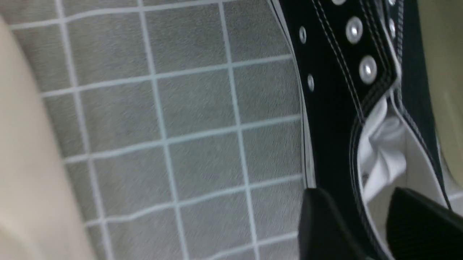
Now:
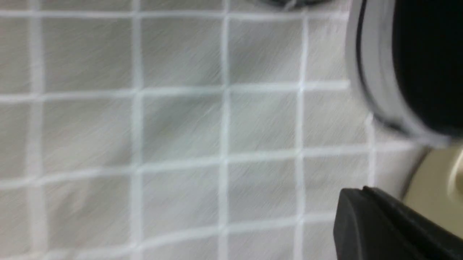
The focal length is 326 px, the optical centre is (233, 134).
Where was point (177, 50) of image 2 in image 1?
out of view
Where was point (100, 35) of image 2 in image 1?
out of view
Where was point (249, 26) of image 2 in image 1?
out of view
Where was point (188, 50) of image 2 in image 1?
out of view
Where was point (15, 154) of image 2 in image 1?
out of view
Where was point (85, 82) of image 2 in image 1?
out of view
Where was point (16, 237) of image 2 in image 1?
out of view
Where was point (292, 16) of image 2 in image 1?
out of view
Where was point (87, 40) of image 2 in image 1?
out of view
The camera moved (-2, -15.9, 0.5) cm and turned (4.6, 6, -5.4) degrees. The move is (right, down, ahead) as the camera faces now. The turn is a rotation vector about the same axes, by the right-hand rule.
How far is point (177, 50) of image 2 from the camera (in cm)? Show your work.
Same point in image 1: out of view, so can't triangulate
Depth by eye ≈ 18.3 cm
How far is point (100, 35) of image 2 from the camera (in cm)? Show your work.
Same point in image 1: out of view, so can't triangulate
Depth by eye ≈ 17.3 cm
